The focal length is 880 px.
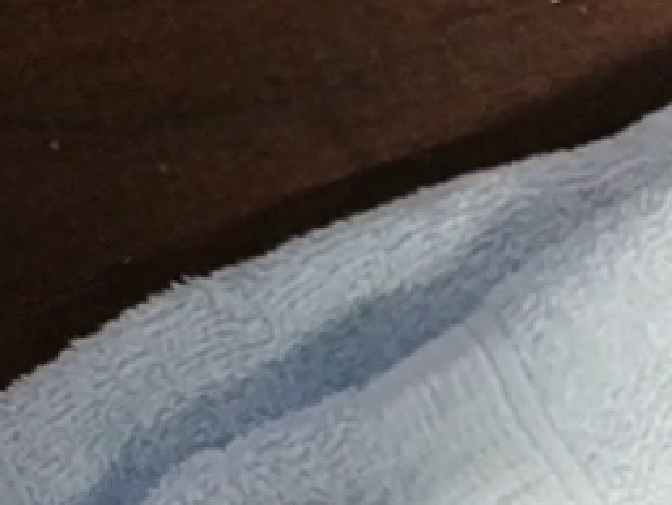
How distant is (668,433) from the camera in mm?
140

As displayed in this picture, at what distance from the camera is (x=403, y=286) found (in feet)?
0.451

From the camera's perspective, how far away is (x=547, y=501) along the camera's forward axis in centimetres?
13.5

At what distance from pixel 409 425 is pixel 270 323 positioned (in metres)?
0.026

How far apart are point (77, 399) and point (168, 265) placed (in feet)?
0.086

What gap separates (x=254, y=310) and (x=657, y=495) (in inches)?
2.97

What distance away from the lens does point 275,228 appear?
144mm

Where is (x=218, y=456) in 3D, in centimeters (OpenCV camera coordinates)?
(-1.8, 3.0, 12.8)

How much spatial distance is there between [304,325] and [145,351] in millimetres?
25

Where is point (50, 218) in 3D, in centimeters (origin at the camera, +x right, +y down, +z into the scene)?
(-4.6, -0.6, 13.6)

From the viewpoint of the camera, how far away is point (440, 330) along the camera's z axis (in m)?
0.137

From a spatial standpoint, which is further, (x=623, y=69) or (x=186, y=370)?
(x=623, y=69)

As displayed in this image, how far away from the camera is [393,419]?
0.432 ft

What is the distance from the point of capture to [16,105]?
13.4cm

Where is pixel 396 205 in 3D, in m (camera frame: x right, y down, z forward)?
(0.010, -0.008, 0.141)

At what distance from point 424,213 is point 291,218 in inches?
0.86

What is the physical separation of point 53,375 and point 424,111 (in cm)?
7.5

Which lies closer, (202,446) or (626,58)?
(202,446)

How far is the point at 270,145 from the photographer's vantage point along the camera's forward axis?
5.64 inches

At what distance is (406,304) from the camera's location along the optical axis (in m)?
0.137
